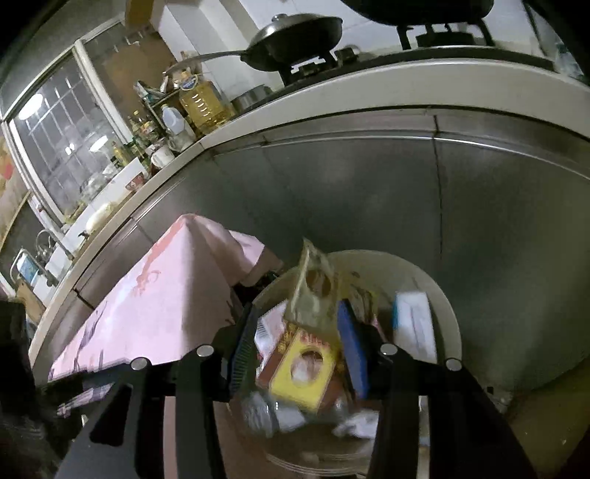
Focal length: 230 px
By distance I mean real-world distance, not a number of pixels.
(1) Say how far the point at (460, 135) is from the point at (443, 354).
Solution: 20.1 centimetres.
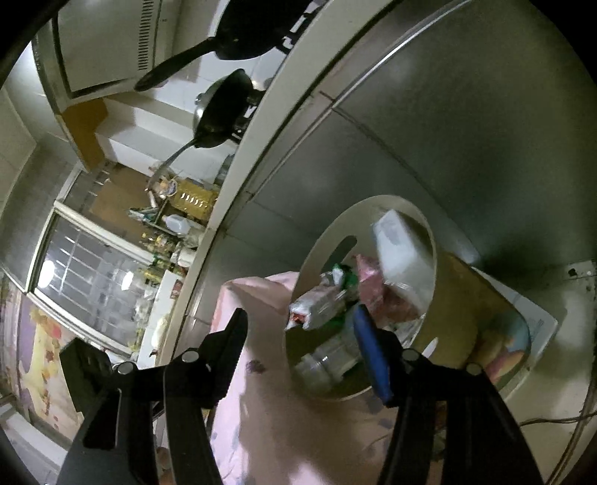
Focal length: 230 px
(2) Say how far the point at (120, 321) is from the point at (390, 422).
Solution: 164.7 centimetres.
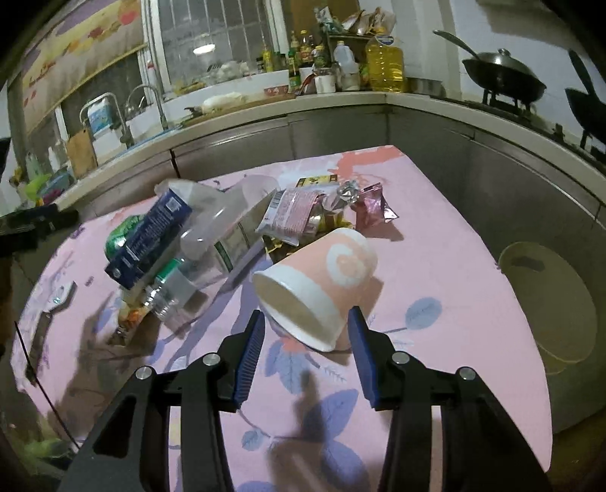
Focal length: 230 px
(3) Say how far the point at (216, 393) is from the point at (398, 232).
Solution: 24.7 centimetres.
